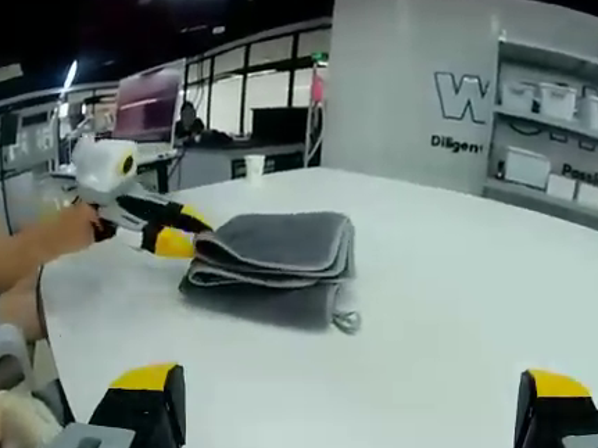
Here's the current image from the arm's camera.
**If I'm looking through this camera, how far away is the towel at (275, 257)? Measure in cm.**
It's 30.1 cm away.

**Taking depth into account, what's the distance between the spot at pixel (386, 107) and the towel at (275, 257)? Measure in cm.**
278.4 cm or so.

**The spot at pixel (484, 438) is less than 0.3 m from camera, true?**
yes

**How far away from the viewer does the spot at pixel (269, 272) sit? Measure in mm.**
Roughly 295 mm from the viewpoint.

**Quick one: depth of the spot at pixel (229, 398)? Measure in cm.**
I'd estimate 19.6 cm.

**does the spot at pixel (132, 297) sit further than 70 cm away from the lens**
no

